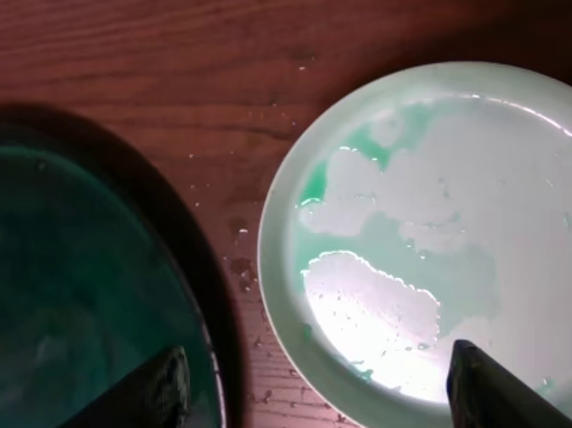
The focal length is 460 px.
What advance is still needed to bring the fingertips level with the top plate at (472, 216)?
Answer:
13.0 centimetres ahead.
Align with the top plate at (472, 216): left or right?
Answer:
Looks like right.
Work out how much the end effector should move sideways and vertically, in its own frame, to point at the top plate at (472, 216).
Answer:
Go 7.8 centimetres right and 2.2 centimetres down.
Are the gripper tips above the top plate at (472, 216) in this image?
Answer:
No.
